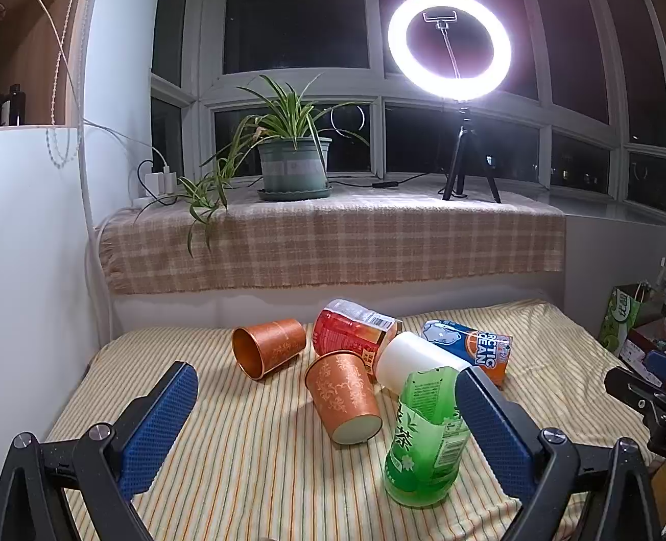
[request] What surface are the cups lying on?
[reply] They are lying on a surface covered with a striped cloth.
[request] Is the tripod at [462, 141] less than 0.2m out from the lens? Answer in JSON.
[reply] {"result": false}
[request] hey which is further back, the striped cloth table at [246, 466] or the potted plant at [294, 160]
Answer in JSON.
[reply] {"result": "potted plant"}
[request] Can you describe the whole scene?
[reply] Several cups and containers, including copper-coloured patterned cups and a green plastic bottle-like container, lie on a striped cloth. Behind them, a potted plant and a lit ring light on a tripod stand on a ledge covered with checked cloth. Dark windows fill the background, and black gripper parts with blue pads reach in from the lower edges.
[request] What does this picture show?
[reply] It shows a robot's gripper jaws in front of a group of cups and other containers on a striped cloth, with a window ledge behind them.
